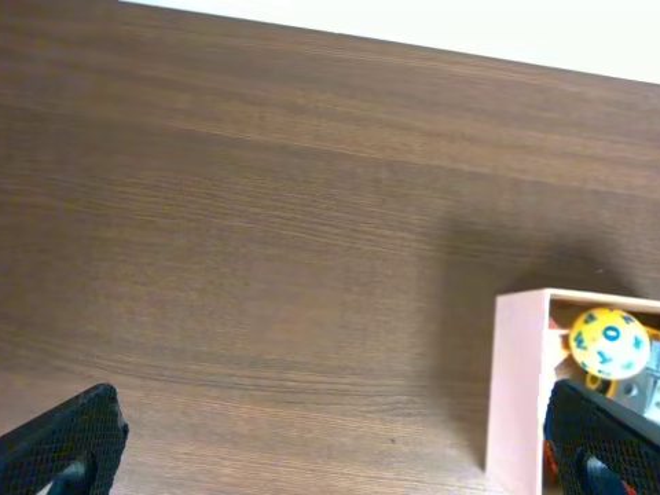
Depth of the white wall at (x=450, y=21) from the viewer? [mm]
The white wall at (x=450, y=21) sits about 490mm away.
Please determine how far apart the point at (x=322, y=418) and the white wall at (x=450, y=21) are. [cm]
Around 45cm, point to point.
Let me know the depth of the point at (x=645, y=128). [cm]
The camera is 53cm from the point at (x=645, y=128).
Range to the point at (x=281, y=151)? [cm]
50cm or so.
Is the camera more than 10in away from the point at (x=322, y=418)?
yep
